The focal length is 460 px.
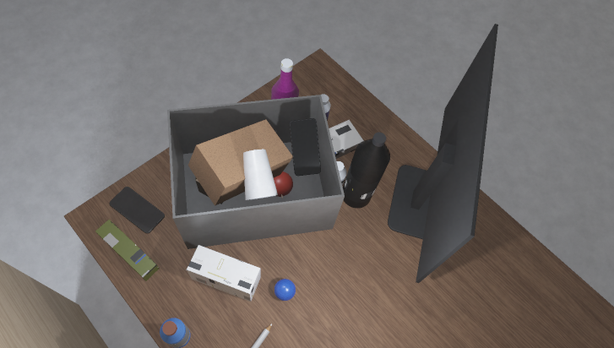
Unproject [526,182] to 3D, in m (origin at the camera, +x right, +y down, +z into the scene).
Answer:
(1.003, 0.037, 2.115)

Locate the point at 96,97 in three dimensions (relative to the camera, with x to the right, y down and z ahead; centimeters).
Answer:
(-98.5, -35.8, 214.1)

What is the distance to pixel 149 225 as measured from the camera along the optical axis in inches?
48.76

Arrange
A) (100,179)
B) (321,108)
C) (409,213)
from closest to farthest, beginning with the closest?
(321,108) < (409,213) < (100,179)

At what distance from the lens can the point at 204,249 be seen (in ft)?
3.73

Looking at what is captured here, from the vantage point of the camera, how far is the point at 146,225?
1239mm

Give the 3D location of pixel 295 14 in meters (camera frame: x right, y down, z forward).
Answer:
(-0.064, -0.857, 2.486)

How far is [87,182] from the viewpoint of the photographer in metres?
1.94

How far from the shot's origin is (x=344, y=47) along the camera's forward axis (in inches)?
94.66

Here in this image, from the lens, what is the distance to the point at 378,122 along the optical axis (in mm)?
1466

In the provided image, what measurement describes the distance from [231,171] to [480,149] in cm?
55.2

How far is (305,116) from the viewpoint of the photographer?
1.30m

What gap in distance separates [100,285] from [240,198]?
0.83m

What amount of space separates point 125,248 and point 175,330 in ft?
0.93

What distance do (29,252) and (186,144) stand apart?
0.96 meters

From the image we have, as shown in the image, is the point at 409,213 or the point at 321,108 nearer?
the point at 321,108

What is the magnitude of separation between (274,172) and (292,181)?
0.10 m

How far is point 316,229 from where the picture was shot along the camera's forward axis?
4.146 ft

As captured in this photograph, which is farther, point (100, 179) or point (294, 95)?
point (100, 179)

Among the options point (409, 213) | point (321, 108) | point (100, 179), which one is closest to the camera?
point (321, 108)

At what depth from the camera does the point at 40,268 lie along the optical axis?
1.76 metres

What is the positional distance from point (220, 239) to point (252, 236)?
87 mm
